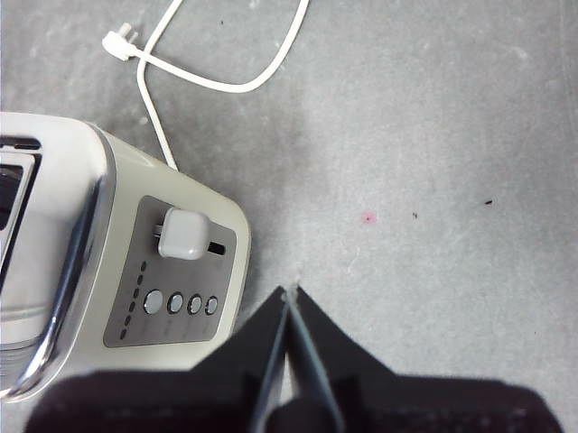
gripper pushed 20 cm where it points... still short of the button near 176,303? -> No
In the wrist camera's image, what's the vertical gap between the button near 176,303 and the gripper's pointing direction? A rough figure will do. -> Down 7 cm
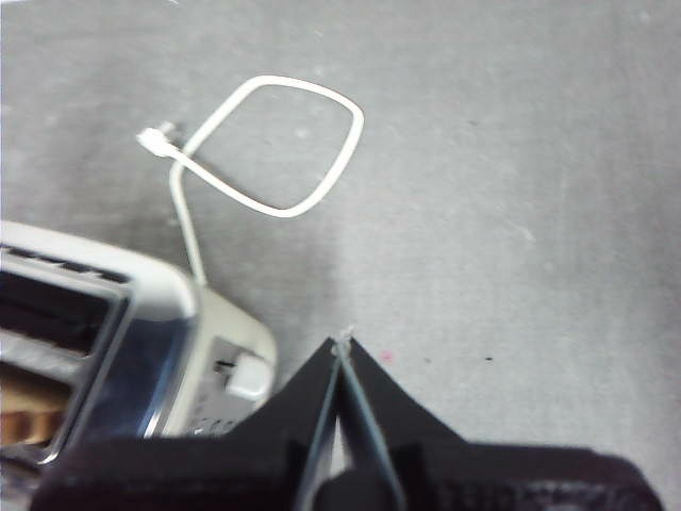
gripper pushed 7.2 cm where it points... still short of the button near 248,375? -> Yes
In the wrist camera's image, what's the vertical gap between the button near 248,375 and the gripper's pointing direction? A rough figure will do. -> Down 11 cm
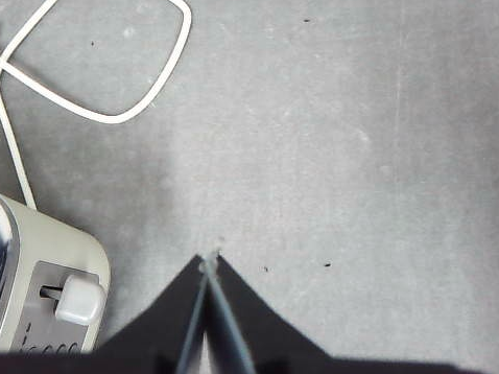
gripper pushed 18 cm where it points... still short of the pale knob near 78,300? -> No
In the wrist camera's image, what's the vertical gap between the pale knob near 78,300 and the gripper's pointing direction? A rough figure will do. -> Down 10 cm
